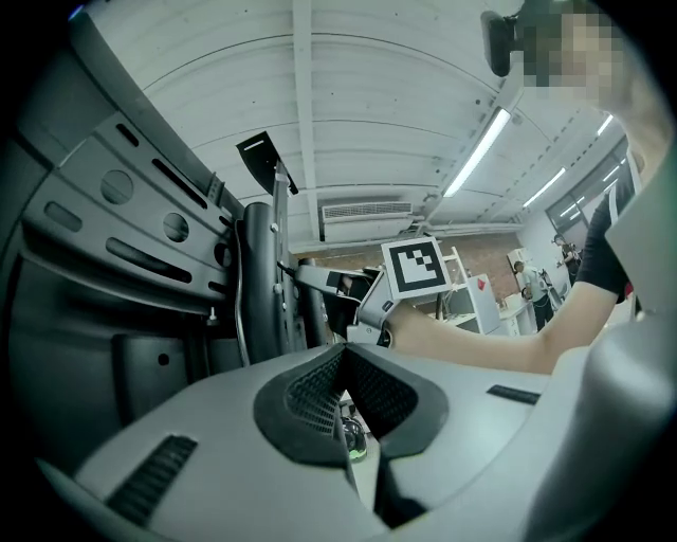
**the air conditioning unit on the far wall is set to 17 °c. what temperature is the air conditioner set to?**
17 °c

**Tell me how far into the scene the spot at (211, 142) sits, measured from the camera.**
96.7 centimeters

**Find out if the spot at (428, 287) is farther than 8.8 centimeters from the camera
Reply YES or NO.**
YES

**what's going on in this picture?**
a fisheye view from a hand-held gripper shows its jaws, a person's arm, some dark metal equipment and a workshop-like room with people in the background.

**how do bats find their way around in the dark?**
most bats make high-pitched sounds and listen for the echoes.

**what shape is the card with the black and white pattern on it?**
square

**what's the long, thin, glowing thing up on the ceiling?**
a strip light

